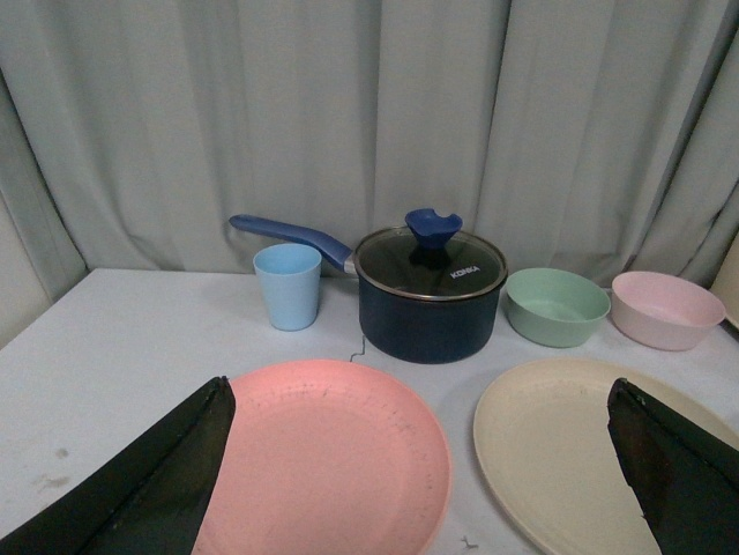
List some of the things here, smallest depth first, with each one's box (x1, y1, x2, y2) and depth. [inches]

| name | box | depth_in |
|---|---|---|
| pink plate | [193, 360, 451, 555] | 15.4 |
| light blue cup | [253, 243, 322, 331] | 20.2 |
| gray curtain | [0, 0, 739, 286] | 20.8 |
| dark blue saucepan | [230, 208, 508, 363] | 21.2 |
| beige plate | [711, 236, 739, 330] | 22.8 |
| pink bowl | [611, 272, 725, 350] | 23.4 |
| green bowl | [503, 268, 611, 348] | 23.5 |
| gray curtain | [0, 74, 87, 324] | 23.7 |

